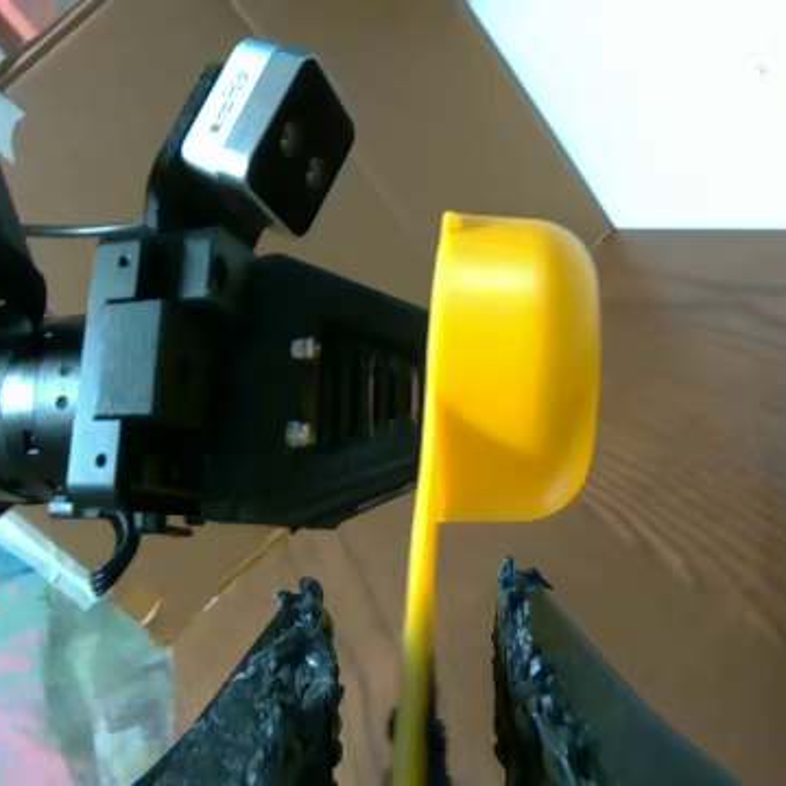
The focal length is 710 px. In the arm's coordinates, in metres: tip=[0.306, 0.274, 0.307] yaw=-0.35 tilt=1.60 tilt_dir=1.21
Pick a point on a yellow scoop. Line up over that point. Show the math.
Yellow scoop: pixel (496, 356)
Spot straight below the gripper: below the picture
Offset right in the picture ≈ 0.032 m
Offset up in the picture ≈ 0.033 m
Picture right, in the arm's axes = (cos(yaw), sin(yaw)) = (cos(-0.35), sin(-0.35)) = (0.939, -0.343)
Picture up, in the arm's axes = (-sin(yaw), cos(yaw)) = (0.343, 0.939)
Move = offset right × picture right + offset up × picture up = 0.032 × (0.939, -0.343) + 0.033 × (0.343, 0.939) = (0.041, 0.020) m
Target = tip + move = (0.306, 0.274) + (0.041, 0.020) = (0.347, 0.294) m
Length of the move = √(0.041² + 0.020²) = 0.046 m
Lined up to begin with (within 0.02 m)? 0.046 ≥ 0.02, so no
